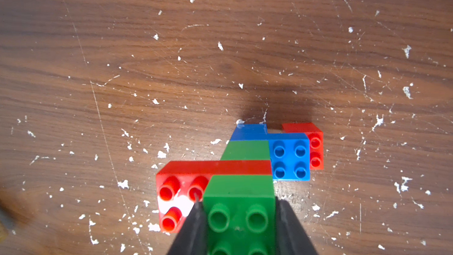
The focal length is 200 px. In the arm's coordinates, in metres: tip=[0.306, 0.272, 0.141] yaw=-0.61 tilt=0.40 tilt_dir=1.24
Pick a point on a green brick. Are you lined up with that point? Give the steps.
Green brick: pixel (246, 149)
Spot straight below the gripper: (236, 215)
Offset right in the image ~ 0.002 m
Offset up in the image ~ 0.016 m
Image right, in the arm's axes = (cos(yaw), sin(yaw)) = (cos(-0.61), sin(-0.61)) = (0.820, -0.573)
Image up, in the arm's axes = (-sin(yaw), cos(yaw)) = (0.573, 0.820)
Move = offset right * image right + offset up * image up = 0.002 * (0.820, -0.573) + 0.016 * (0.573, 0.820) = (0.011, 0.012) m
Goal = tip + move = (0.306, 0.272) + (0.011, 0.012) = (0.317, 0.284) m
Length of the move = sqrt(0.011**2 + 0.012**2) = 0.016 m
Lined up (within 0.02 m)? 0.016 < 0.02, so yes
